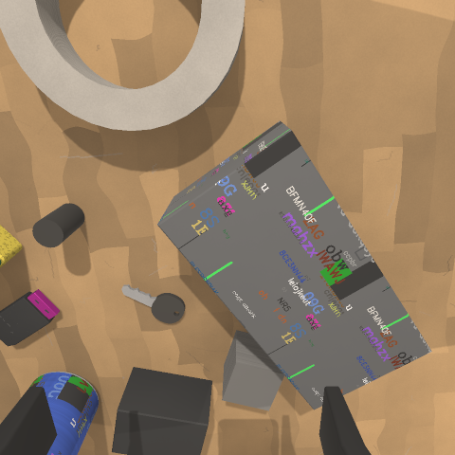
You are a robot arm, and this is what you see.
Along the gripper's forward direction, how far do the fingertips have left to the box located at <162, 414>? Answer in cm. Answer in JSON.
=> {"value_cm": 8.3}
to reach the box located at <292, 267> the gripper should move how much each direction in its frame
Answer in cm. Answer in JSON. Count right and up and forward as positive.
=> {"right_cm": 4.6, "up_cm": 1.7, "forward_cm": 7.2}
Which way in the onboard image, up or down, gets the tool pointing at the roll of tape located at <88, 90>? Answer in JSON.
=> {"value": "up"}
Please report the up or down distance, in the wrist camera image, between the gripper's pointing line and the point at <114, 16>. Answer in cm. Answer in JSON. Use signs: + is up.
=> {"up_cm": 13.6}
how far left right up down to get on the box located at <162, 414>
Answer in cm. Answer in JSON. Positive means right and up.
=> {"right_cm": -3.2, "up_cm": -10.1}
